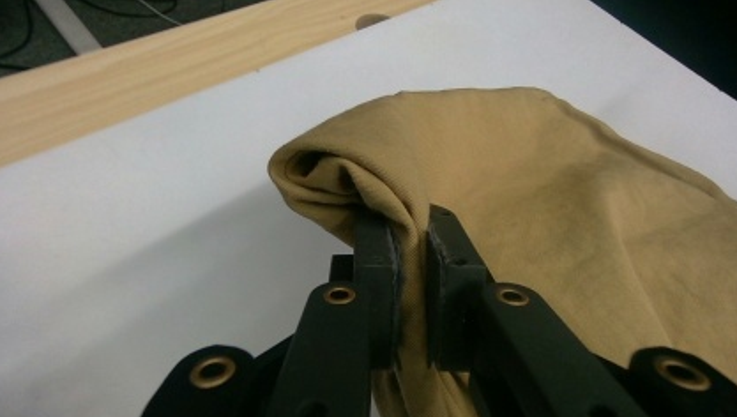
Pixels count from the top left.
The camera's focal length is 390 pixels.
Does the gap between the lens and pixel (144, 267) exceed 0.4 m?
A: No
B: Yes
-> A
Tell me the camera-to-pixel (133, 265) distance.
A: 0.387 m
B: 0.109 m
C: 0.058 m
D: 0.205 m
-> D
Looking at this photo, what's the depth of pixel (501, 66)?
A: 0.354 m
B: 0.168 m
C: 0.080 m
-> A
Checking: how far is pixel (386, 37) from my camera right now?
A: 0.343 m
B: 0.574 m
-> A
